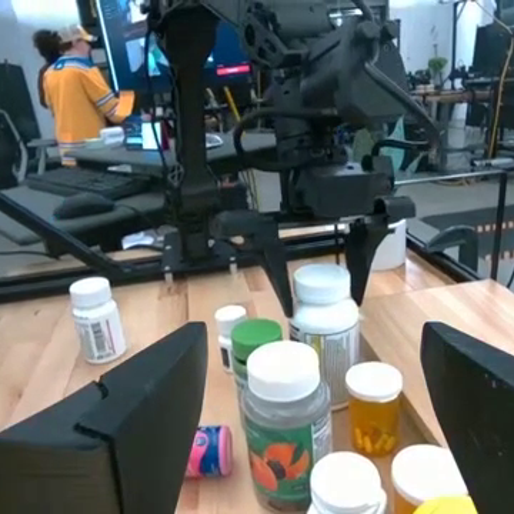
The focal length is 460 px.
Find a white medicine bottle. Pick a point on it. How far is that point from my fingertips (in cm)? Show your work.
Where the fingertips would meet: pixel (322, 338), depth ≈ 10.9 cm
White medicine bottle: pixel (97, 316), depth ≈ 52.5 cm
Ahead = object depth - fingertip depth = 52.5 - 10.9 = 41.6 cm
Right of the fingertips ≈ -21.4 cm
Down from the fingertips ≈ 4.5 cm
Total distance = sqrt(ahead^2 + right^2 + down^2) = sqrt(41.6^2 + (-21.4)^2 + 4.5^2) = 47.0 cm
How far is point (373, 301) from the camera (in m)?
0.537
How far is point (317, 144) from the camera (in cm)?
39.1
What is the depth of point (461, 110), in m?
4.265
